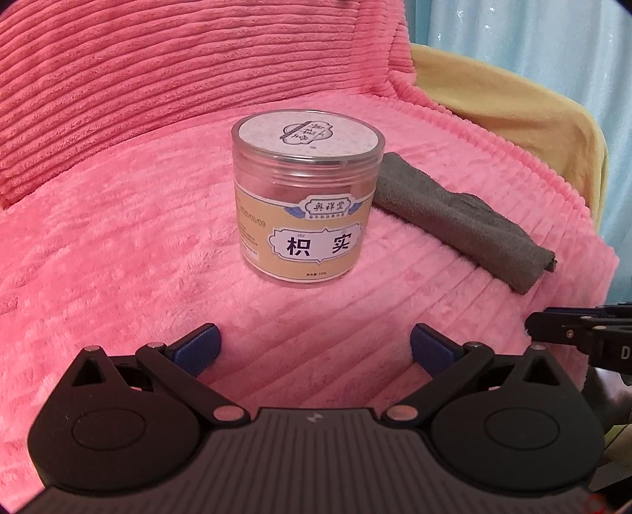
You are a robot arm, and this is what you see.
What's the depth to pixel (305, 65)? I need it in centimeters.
Roughly 44.4 cm.
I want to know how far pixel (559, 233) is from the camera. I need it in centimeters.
26.1 cm or so.
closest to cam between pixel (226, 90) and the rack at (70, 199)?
I can't answer that: there isn't a rack in the photo.
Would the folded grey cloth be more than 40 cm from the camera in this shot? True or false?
False.
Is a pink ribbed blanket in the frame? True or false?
True.
